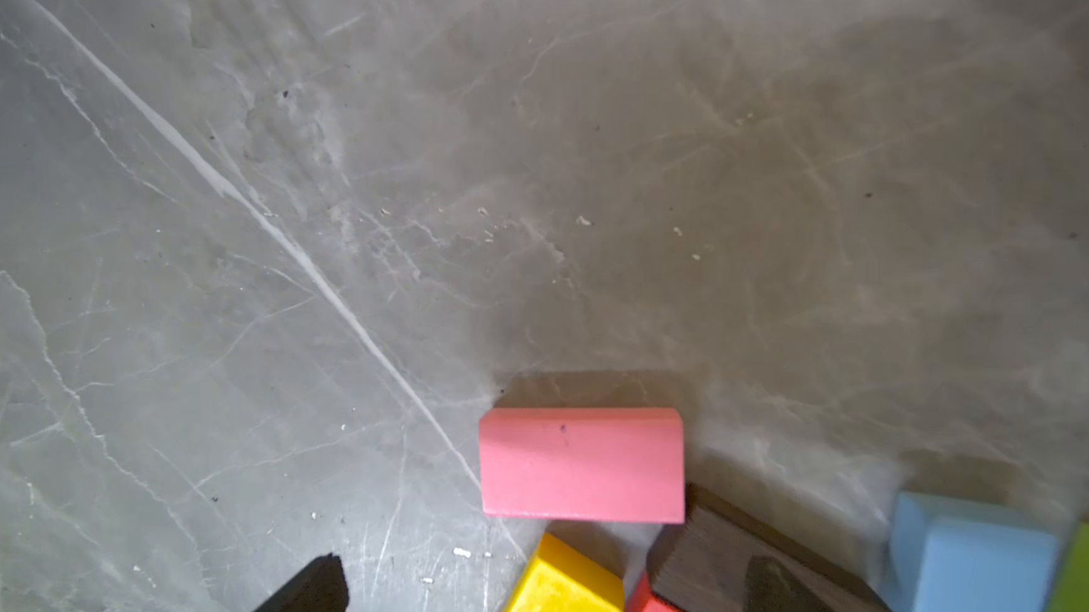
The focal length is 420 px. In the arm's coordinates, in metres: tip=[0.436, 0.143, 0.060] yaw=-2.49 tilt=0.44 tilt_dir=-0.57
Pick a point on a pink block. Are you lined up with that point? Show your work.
Pink block: at (583, 466)
Where the gripper would land: (556, 508)
Gap right in the image ≈ 0.008 m
Gap up in the image ≈ 0.013 m
Image right, in the arm's axes = (cos(yaw), sin(yaw)) = (cos(-2.49), sin(-2.49)) = (-0.795, -0.606)
Image up, in the arm's axes = (-sin(yaw), cos(yaw)) = (0.606, -0.795)
Move = gap right · image right + gap up · image up = 0.008 · (-0.795, -0.606) + 0.013 · (0.606, -0.795) = (0.002, -0.015) m
Target = tip + move = (0.436, 0.143) + (0.002, -0.015) = (0.438, 0.128) m
Distance to move = √(0.002² + (-0.015)²) = 0.015 m
Lined up (within 0.02 m)? 0.015 < 0.02, so yes
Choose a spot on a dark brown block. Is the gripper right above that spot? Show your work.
Dark brown block: at (702, 567)
Where the gripper would land: (556, 508)
Gap right in the image ≈ 0.043 m
Gap up in the image ≈ -0.014 m
Image right, in the arm's axes = (cos(yaw), sin(yaw)) = (cos(-2.49), sin(-2.49)) = (-0.795, -0.606)
Image up, in the arm's axes = (-sin(yaw), cos(yaw)) = (0.606, -0.795)
Move = gap right · image right + gap up · image up = 0.043 · (-0.795, -0.606) + (-0.014) · (0.606, -0.795) = (-0.043, -0.015) m
Target = tip + move = (0.436, 0.143) + (-0.043, -0.015) = (0.393, 0.128) m
Distance to move = √((-0.043)² + (-0.015)²) = 0.046 m
Lined up (within 0.02 m)? 0.046 ≥ 0.02, so no
